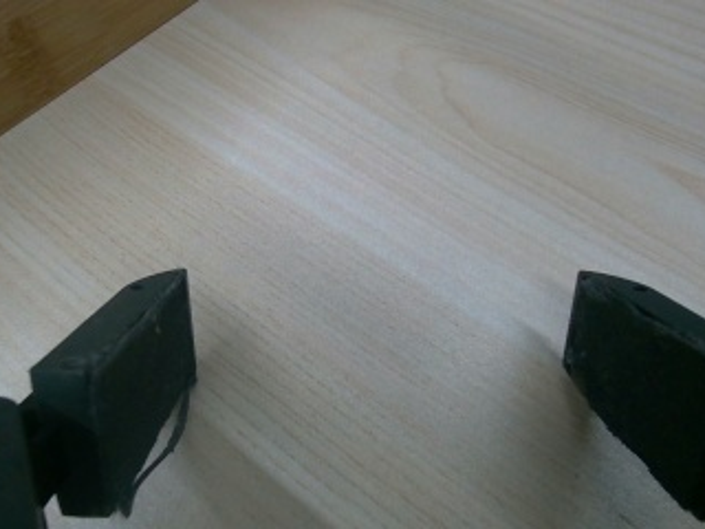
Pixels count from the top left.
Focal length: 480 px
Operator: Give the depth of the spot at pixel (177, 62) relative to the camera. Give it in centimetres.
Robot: 16.5
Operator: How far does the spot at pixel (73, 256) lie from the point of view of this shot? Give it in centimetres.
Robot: 12.8
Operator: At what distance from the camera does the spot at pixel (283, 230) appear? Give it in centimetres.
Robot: 13.1
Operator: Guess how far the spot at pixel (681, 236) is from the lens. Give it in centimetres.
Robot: 12.8
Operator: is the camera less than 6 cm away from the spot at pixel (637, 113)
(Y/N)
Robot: N
